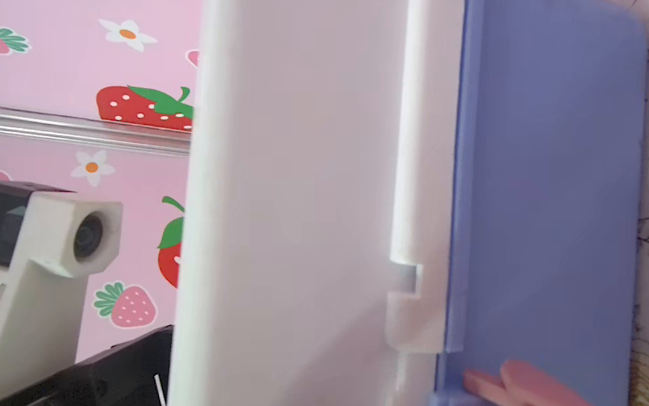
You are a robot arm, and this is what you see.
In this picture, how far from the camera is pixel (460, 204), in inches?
4.2 in
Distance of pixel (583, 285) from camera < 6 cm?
nope
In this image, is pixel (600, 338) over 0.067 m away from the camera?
yep
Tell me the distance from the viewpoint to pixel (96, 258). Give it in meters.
0.220 m
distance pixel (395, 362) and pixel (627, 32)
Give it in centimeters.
11.4 cm
